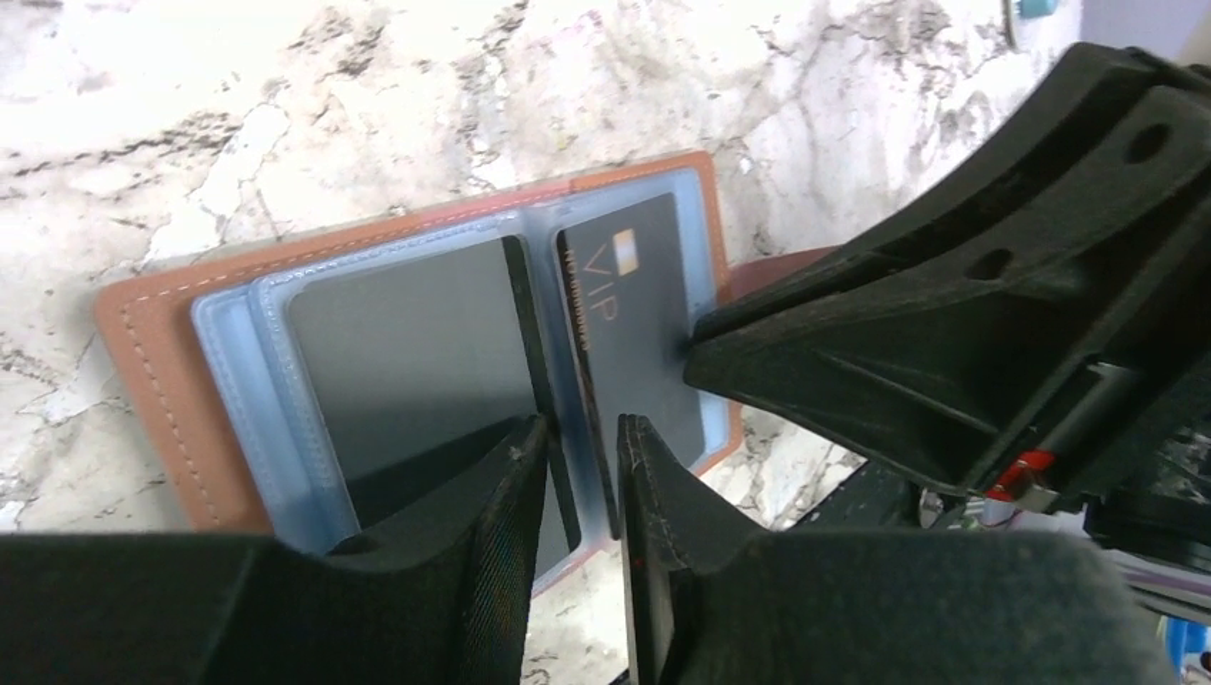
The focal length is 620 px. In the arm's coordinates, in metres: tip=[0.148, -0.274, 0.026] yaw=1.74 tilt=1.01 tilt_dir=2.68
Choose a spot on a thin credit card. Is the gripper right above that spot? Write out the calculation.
Thin credit card: pixel (620, 250)
Going straight down, the gripper lands at: (551, 419)
Offset right in the picture: about 0.024 m
Offset up in the picture: about 0.043 m
Picture right, in the arm's axes = (cos(yaw), sin(yaw)) = (cos(1.74), sin(1.74)) = (-0.168, 0.986)
Picture up, in the arm's axes = (-sin(yaw), cos(yaw)) = (-0.986, -0.168)
Move = offset right * picture right + offset up * picture up = 0.024 * (-0.168, 0.986) + 0.043 * (-0.986, -0.168) = (-0.046, 0.016) m
Goal = tip + move = (0.148, -0.274) + (-0.046, 0.016) = (0.102, -0.258) m
Distance to move = sqrt((-0.046)^2 + 0.016^2) = 0.049 m
Lined up (within 0.02 m)? 0.049 >= 0.02, so no
